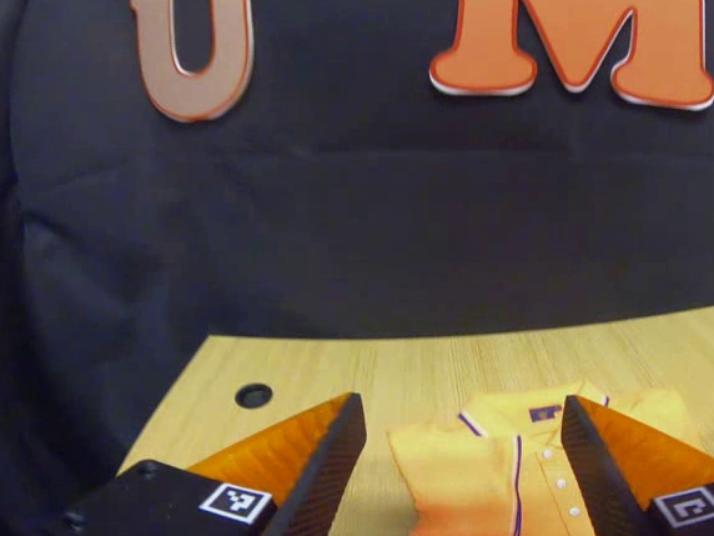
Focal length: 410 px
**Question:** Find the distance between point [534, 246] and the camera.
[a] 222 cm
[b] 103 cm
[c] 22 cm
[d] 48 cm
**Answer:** [d]

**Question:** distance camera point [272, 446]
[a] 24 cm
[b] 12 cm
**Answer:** [b]

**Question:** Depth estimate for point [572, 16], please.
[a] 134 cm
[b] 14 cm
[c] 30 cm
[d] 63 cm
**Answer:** [c]

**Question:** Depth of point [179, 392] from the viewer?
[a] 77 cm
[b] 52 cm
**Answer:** [b]

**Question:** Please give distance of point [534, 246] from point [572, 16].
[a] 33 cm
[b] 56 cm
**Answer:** [a]

